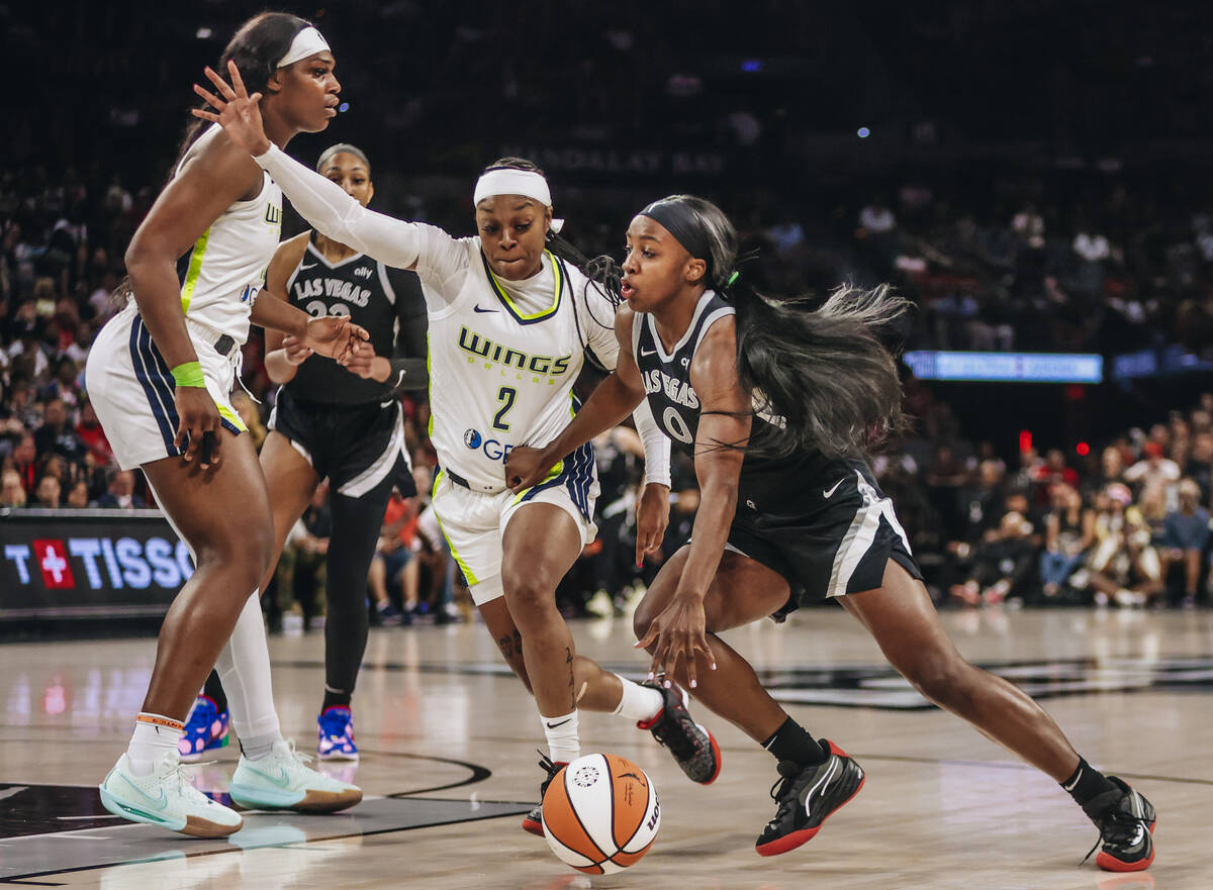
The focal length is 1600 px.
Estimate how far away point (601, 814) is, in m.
3.830
